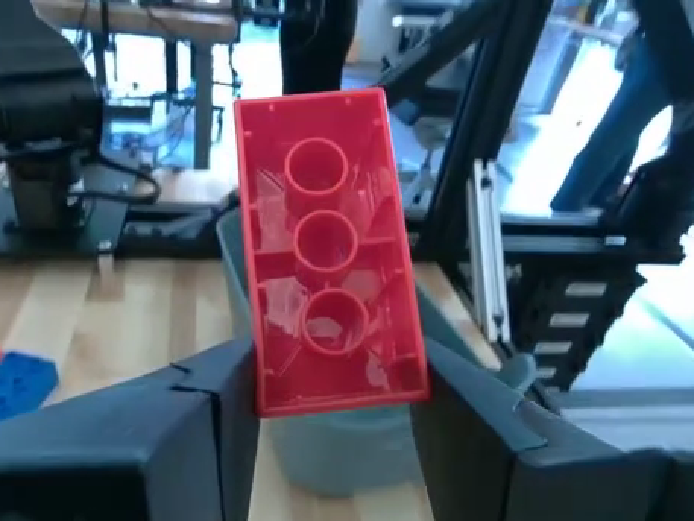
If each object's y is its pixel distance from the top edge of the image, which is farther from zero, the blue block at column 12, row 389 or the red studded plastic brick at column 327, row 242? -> the blue block
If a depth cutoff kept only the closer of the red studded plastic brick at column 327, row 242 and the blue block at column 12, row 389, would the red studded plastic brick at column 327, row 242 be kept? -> yes
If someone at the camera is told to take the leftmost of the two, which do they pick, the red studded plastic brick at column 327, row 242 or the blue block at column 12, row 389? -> the blue block
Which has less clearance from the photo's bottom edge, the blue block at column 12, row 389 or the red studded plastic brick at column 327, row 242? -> the blue block
